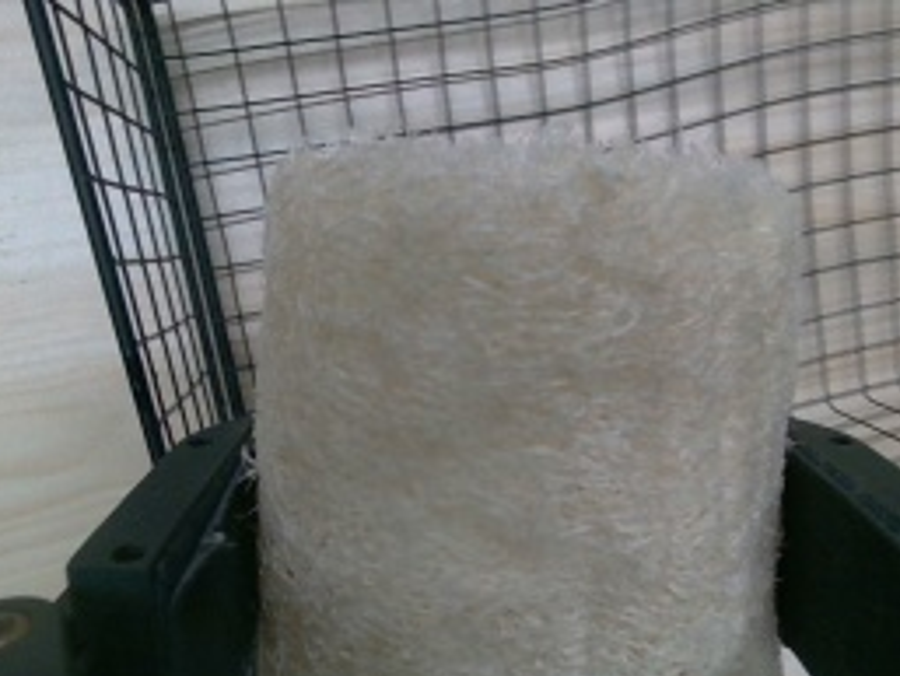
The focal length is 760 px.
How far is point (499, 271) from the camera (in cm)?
6.8
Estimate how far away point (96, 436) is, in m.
0.202
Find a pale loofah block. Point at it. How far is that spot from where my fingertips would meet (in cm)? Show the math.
Where the fingertips would meet: pixel (502, 471), depth ≈ 11.4 cm
Pale loofah block: pixel (527, 352), depth ≈ 7.0 cm
Forward = object depth − fingertip depth = 7.0 − 11.4 = -4.4 cm
Right of the fingertips ≈ -0.1 cm
Down from the fingertips ≈ -1.4 cm
Straight-line distance = √(forward² + right² + down²) = √((-4.4)² + (-0.1)² + (-1.4)²) = 4.6 cm
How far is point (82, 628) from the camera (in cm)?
6.6
